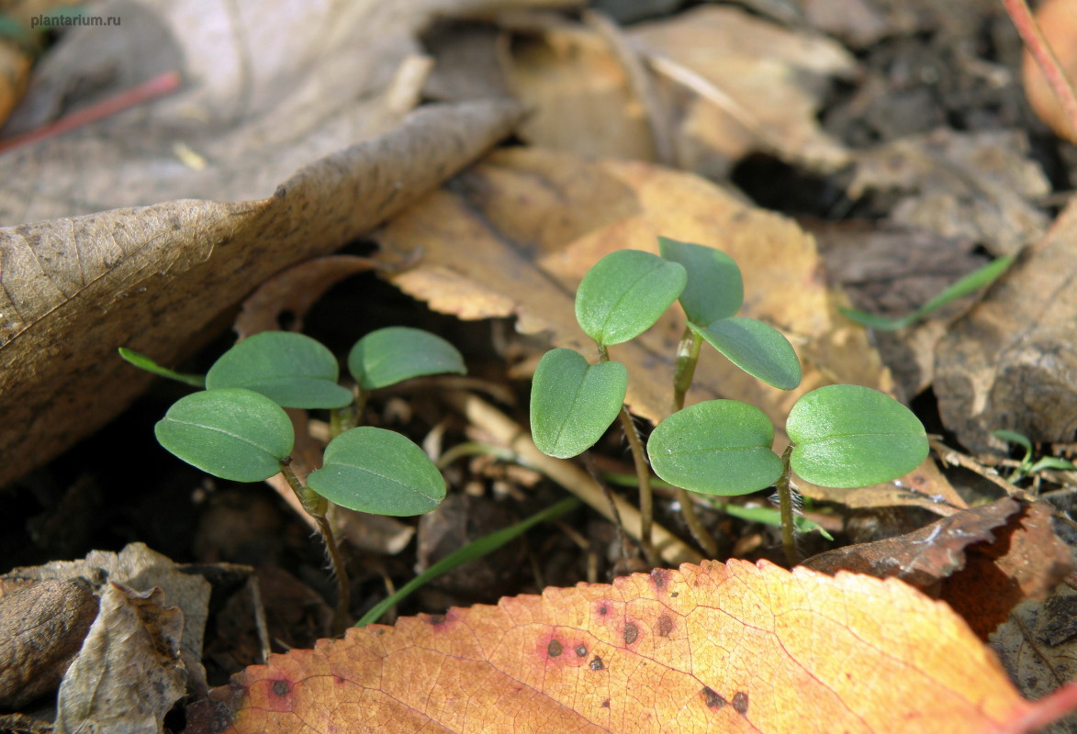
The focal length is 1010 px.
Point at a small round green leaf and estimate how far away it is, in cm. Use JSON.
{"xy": [282, 371], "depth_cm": 8.7}
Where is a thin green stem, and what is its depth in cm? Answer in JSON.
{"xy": [678, 395], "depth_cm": 8.8}
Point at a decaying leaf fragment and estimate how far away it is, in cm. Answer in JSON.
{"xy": [646, 664], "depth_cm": 7.6}
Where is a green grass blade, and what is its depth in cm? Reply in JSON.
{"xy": [467, 555], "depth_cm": 9.4}
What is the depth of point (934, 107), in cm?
14.2
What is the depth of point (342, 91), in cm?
12.9
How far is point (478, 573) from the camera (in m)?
0.10
